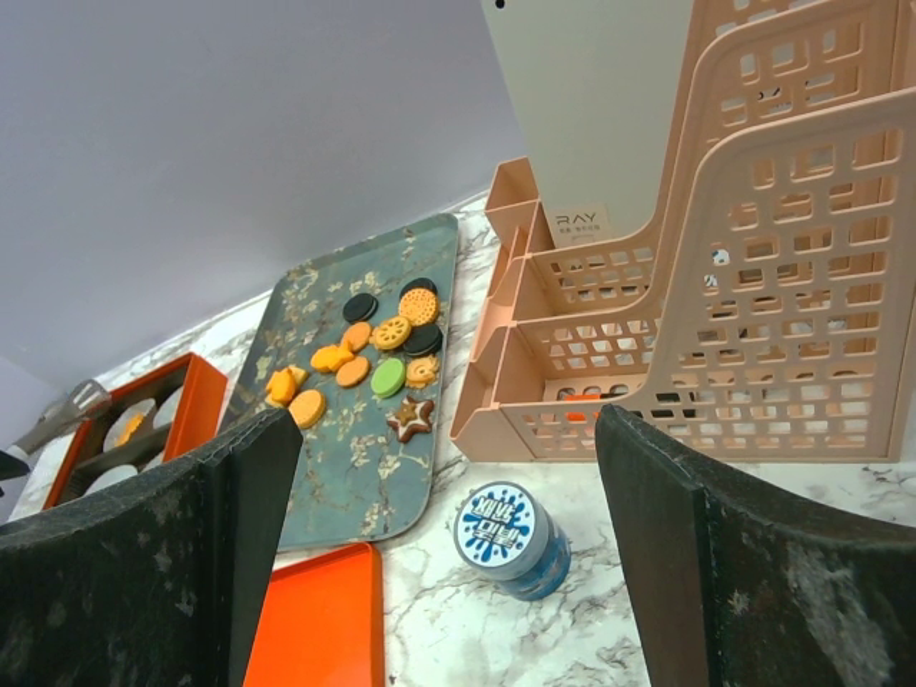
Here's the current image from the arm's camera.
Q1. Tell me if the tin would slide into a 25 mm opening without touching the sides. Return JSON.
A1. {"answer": false}

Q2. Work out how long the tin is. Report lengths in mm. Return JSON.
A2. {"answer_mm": 91}

